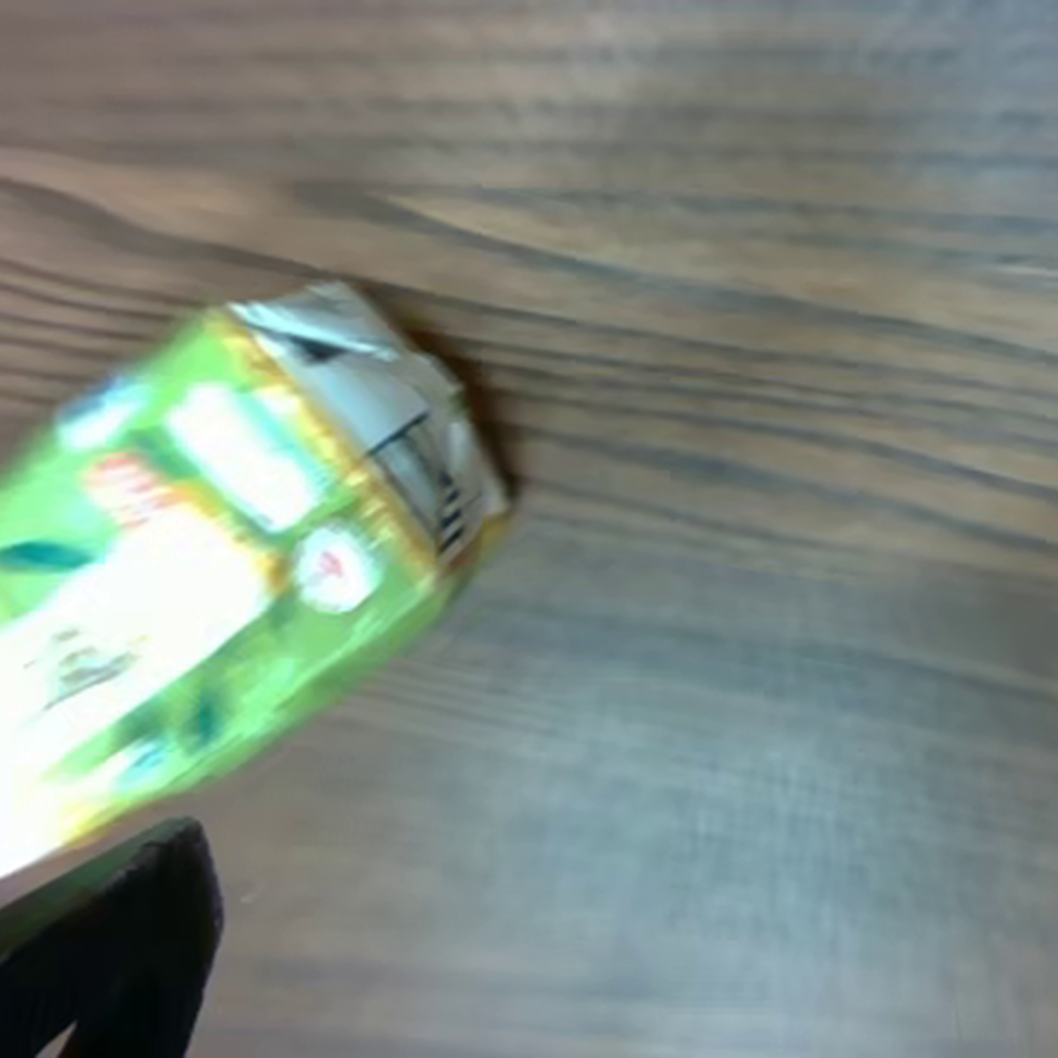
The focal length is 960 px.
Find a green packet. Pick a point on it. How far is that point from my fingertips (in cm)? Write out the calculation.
Where the fingertips would meet: at (659, 875), depth ~ 9.5 cm
Green packet: at (221, 539), depth ~ 15.2 cm
Ahead = object depth - fingertip depth = 15.2 - 9.5 = 5.7 cm
Right of the fingertips ~ -7.0 cm
Down from the fingertips ~ -3.3 cm
Total distance = sqrt(ahead**2 + right**2 + down**2) = sqrt(5.7**2 + (-7.0)**2 + (-3.3)**2) = 9.6 cm
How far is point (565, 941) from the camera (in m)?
0.22
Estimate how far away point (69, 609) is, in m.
0.16
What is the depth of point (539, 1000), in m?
0.22
